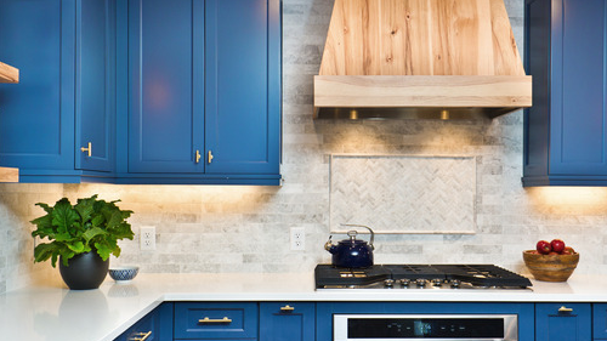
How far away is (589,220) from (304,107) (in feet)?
5.48

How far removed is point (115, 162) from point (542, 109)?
6.81 feet

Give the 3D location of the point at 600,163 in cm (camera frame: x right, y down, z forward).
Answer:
(144, -4, 299)

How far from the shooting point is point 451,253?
132 inches

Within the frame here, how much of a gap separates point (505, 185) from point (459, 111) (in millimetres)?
571

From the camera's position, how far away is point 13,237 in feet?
9.05

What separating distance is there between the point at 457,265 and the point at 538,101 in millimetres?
946

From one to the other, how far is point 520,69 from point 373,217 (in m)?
1.06

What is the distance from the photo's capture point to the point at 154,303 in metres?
2.56

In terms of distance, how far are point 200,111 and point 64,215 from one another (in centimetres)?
75

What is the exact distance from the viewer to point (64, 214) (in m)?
2.67

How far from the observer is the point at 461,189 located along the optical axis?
11.0 feet

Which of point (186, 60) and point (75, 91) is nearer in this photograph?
point (75, 91)

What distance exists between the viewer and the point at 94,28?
108 inches

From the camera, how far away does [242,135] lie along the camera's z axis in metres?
2.98

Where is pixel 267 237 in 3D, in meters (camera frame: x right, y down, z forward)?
(-0.19, 0.35, 3.33)

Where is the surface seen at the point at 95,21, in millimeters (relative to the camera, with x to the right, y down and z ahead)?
(-897, -646, 2745)

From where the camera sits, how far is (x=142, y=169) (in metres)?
2.98

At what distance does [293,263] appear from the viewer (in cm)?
333

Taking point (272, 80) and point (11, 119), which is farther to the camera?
point (272, 80)

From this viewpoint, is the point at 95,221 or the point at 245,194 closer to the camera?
the point at 95,221
